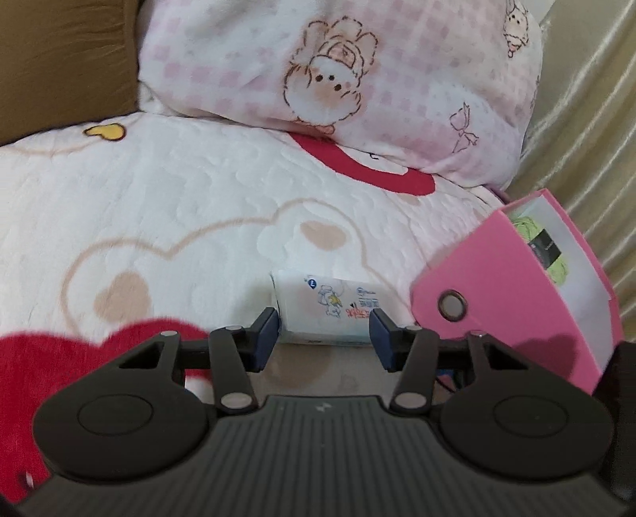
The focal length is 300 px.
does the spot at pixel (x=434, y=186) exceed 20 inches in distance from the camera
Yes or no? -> No
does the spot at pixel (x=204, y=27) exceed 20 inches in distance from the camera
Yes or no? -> No
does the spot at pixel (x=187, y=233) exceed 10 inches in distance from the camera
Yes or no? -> No
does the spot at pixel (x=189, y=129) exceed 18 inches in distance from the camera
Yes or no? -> No
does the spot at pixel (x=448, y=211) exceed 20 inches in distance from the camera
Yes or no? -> No
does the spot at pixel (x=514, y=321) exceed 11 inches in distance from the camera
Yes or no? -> No
